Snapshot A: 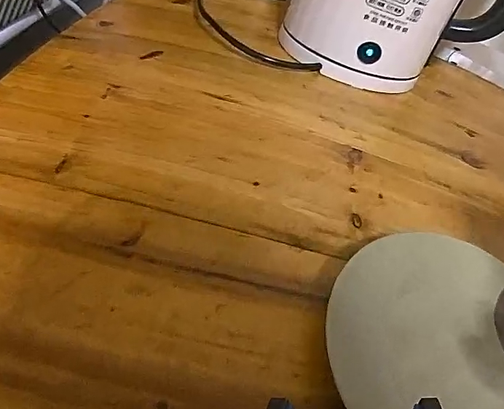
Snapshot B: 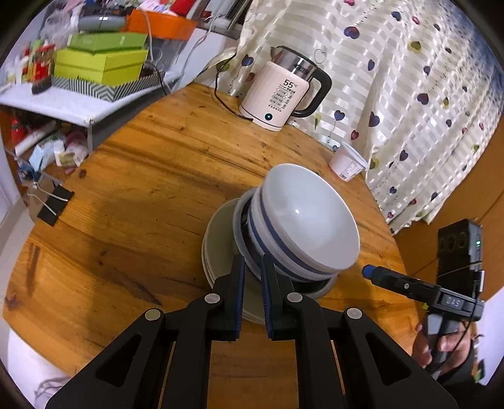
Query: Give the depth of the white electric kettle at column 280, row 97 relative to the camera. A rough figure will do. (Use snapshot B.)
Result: around 0.44 meters
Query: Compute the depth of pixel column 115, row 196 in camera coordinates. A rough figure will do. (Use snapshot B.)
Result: around 0.19 meters
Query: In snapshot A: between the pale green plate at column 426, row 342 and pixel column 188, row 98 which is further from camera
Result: pixel column 188, row 98
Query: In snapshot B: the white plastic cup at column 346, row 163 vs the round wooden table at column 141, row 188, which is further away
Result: the white plastic cup
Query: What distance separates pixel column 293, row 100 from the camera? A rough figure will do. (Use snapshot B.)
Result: around 0.46 meters
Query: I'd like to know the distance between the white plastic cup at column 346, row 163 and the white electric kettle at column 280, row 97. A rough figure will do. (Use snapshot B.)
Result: around 0.27 meters
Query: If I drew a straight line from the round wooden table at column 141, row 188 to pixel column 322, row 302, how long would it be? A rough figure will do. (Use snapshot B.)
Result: around 0.28 meters
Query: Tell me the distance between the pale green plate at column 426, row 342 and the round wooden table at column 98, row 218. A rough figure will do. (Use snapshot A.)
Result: around 0.18 meters
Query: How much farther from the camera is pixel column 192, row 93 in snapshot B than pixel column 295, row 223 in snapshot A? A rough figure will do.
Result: 0.22 meters
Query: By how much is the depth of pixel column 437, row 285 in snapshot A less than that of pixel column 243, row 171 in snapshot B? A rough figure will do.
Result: 0.11 meters
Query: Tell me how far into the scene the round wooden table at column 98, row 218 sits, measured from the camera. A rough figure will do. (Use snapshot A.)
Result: around 0.22 meters
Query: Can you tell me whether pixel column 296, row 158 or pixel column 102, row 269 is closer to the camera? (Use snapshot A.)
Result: pixel column 102, row 269
